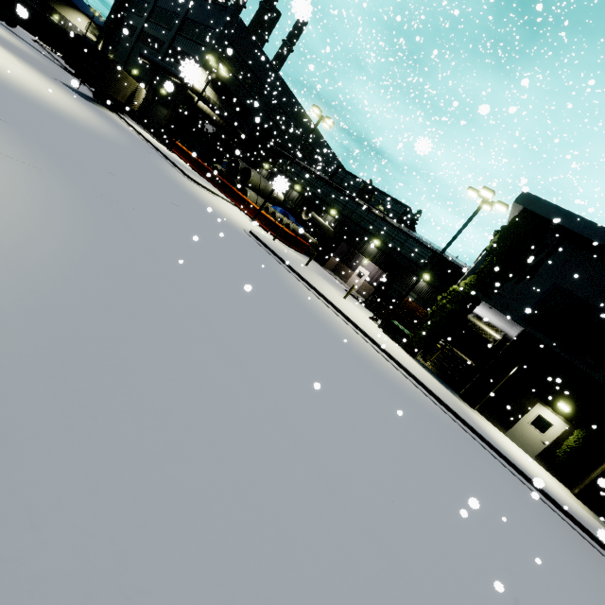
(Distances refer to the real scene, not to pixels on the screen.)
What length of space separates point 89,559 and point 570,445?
19.6 m

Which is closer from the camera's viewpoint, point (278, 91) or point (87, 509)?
point (87, 509)

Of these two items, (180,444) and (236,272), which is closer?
(180,444)

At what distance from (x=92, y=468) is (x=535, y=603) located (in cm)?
737

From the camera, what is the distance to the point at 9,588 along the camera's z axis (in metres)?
1.81

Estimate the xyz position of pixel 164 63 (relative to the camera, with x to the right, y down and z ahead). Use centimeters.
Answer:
(-1506, -2597, 3291)

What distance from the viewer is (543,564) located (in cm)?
662

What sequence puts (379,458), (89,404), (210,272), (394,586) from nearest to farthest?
(89,404)
(394,586)
(379,458)
(210,272)

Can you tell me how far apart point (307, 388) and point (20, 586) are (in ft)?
16.5

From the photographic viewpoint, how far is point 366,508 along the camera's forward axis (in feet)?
14.6

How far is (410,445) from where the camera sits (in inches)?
295

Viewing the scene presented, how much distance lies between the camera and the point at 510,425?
51.9 feet

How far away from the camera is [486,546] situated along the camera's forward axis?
5.71 meters

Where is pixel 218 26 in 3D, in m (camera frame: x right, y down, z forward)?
(-8.56, -28.20, 30.95)

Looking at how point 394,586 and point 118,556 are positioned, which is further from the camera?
point 394,586

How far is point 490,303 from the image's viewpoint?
16.5 meters

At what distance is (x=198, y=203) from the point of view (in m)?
17.2

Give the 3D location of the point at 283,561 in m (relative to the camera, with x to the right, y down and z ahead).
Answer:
(-0.19, 2.56, 3.00)

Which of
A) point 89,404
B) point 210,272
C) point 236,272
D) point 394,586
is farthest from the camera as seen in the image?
point 236,272

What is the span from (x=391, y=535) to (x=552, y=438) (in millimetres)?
15811

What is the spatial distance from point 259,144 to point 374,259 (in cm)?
2516

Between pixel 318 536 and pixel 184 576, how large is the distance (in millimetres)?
1659

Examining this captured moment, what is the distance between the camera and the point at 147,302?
5.36 meters
